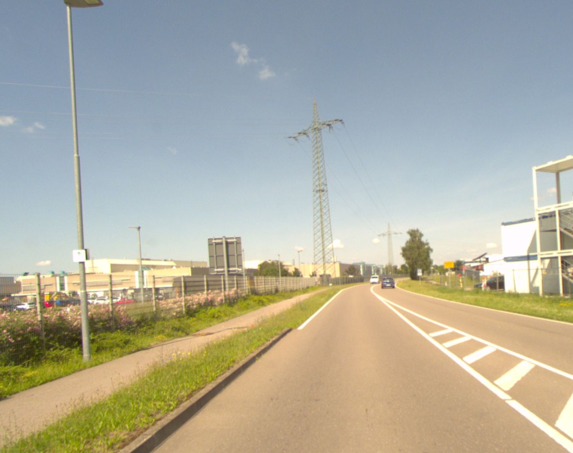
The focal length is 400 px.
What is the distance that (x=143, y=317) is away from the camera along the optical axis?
44.2 ft

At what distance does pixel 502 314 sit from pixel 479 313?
3.20 feet

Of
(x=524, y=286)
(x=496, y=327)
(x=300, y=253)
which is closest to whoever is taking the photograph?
(x=496, y=327)

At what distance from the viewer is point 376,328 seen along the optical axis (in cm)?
1197

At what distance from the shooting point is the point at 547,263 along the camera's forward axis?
25021 mm

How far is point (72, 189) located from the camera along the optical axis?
31.3 feet

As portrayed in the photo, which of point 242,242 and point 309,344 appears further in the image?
point 242,242

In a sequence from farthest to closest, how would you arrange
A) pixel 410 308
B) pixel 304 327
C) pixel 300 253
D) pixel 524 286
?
1. pixel 300 253
2. pixel 524 286
3. pixel 410 308
4. pixel 304 327

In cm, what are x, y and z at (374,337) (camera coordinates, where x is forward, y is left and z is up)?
(1021, -241, -300)

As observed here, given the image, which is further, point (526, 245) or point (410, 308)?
point (526, 245)

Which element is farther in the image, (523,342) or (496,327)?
(496,327)

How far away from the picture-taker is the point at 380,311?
58.1 feet

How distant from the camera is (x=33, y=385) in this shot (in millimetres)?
7625

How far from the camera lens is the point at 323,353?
338 inches

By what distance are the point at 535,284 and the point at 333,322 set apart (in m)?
19.8

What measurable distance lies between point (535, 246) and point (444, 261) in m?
10.6

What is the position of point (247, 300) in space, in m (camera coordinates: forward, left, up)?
(25.26, 2.24, -4.75)

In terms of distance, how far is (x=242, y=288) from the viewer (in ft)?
81.3

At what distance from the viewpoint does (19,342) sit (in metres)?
8.95

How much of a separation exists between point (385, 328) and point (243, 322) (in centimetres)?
715

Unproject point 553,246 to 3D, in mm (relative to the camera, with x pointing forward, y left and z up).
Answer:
(24673, -18288, -1319)

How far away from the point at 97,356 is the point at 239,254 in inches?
655

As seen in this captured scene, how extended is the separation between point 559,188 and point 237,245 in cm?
2165
